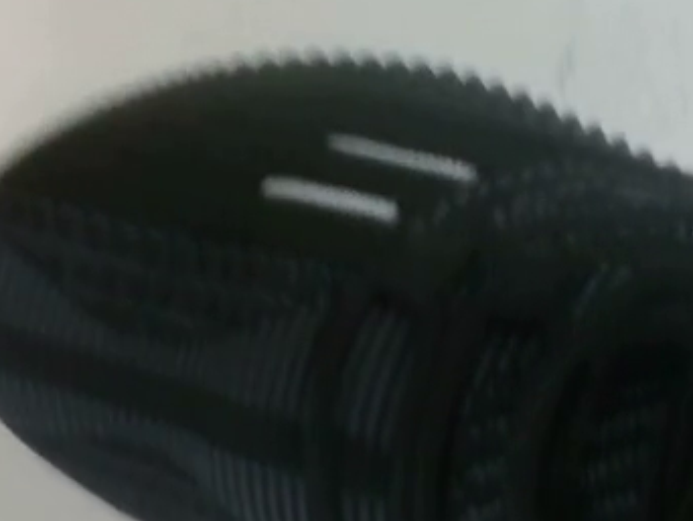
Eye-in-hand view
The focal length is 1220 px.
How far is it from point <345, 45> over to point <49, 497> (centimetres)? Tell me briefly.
Taking depth into account, point <345, 45> and point <49, 497> are 13.2 centimetres apart.
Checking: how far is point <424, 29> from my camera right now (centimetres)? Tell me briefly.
The estimated depth of point <424, 29> from the camera is 29.4 centimetres.
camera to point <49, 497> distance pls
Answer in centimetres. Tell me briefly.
From where the picture was taken, point <49, 497> is about 29.9 centimetres away.
